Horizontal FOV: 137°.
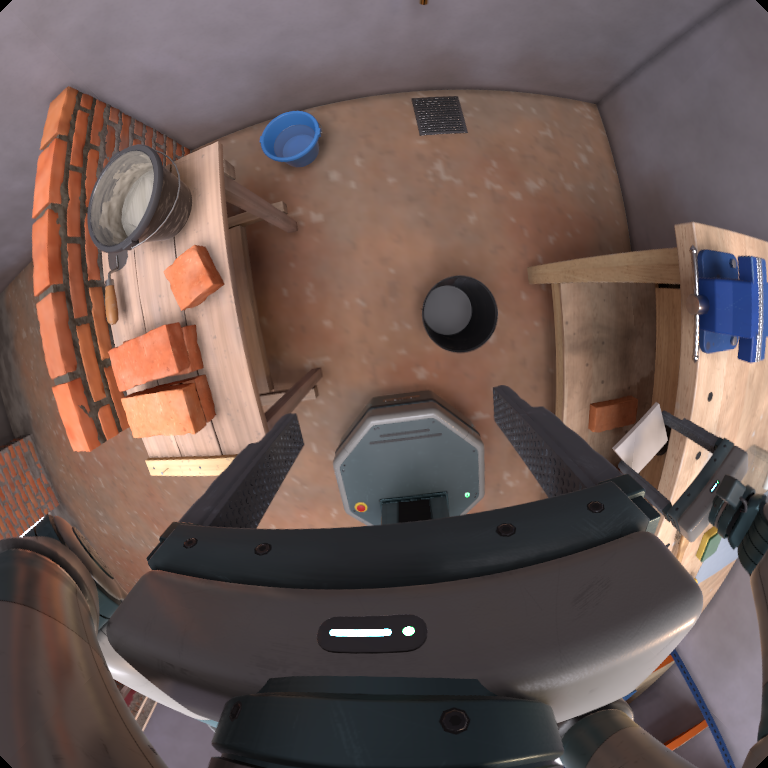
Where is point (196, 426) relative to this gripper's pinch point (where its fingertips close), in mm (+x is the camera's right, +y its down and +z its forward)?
(-405, 68, 392)

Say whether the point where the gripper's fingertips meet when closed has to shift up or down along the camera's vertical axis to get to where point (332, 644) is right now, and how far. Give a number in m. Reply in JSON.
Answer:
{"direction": "down", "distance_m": 0.022}

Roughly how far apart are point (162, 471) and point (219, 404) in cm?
30.7

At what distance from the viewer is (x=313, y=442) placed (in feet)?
4.532

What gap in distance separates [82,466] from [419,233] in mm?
2638

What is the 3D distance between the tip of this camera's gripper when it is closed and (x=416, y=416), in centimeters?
85.8

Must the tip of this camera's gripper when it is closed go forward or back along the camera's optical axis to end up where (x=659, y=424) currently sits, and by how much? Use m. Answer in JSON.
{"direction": "forward", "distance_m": 0.164}

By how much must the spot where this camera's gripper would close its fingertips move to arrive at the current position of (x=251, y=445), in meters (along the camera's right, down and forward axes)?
(-0.080, 0.012, -0.044)

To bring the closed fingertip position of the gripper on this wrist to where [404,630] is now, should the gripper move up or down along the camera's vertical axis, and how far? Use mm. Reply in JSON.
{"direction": "down", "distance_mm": 19}

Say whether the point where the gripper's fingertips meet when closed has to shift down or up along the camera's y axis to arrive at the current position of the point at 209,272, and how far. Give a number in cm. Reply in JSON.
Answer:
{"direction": "up", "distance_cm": 24.7}

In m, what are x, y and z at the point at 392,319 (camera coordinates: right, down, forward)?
(0.033, -0.249, 1.225)

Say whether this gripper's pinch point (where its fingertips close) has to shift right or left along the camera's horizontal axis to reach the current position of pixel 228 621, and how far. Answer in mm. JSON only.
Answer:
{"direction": "left", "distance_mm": 38}

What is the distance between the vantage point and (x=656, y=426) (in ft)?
1.220

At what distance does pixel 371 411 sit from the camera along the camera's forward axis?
1120mm

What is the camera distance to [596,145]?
3.119ft

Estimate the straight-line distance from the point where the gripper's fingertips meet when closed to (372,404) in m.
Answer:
0.986

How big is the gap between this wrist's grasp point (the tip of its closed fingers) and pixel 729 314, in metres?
0.469

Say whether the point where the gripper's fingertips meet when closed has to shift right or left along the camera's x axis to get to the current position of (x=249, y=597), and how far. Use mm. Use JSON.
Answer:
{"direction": "left", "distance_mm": 35}

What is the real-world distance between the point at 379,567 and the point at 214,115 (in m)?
1.503

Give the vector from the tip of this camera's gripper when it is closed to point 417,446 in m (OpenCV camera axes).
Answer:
(0.107, 0.192, 0.875)
